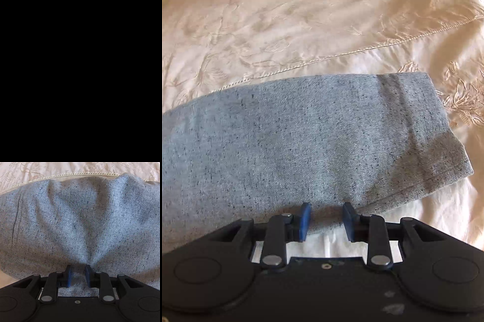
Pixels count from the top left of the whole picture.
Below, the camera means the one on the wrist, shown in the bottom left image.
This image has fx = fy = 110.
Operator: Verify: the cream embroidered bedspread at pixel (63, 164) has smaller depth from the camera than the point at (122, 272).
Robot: no
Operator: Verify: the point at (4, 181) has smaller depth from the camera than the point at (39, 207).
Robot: no
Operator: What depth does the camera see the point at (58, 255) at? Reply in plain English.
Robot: The point at (58, 255) is at a depth of 143 mm.
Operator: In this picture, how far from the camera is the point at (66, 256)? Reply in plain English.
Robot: The distance between the lens and the point at (66, 256) is 141 mm.
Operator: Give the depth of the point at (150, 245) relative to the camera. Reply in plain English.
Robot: From the lens, the point at (150, 245) is about 120 mm away.
